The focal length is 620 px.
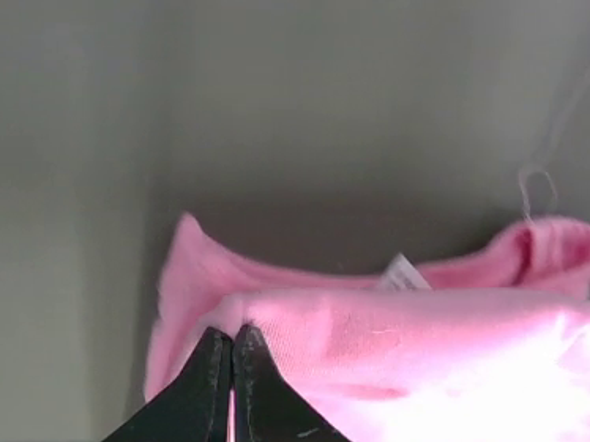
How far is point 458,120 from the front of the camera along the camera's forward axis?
9.26 inches

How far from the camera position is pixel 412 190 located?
235 millimetres

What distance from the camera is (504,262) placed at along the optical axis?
25.8cm

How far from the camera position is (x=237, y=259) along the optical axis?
197 millimetres

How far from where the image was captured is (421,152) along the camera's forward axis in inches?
9.11

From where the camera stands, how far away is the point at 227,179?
7.66 inches

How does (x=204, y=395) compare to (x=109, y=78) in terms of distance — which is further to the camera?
(x=109, y=78)

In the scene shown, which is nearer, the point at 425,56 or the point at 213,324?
the point at 213,324

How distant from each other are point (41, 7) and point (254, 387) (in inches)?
4.43

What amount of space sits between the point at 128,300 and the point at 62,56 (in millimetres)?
76

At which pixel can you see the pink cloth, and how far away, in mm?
[425, 357], 173 mm

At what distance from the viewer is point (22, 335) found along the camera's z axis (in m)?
0.176

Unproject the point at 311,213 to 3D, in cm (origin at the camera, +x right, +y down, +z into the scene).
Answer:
(0.5, -0.2, 21.5)

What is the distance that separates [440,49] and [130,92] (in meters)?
0.110

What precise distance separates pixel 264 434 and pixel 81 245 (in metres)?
0.114

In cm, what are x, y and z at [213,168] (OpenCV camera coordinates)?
(-2.5, -1.6, 19.1)

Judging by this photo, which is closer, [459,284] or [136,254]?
[136,254]

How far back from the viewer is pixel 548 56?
24.8 cm
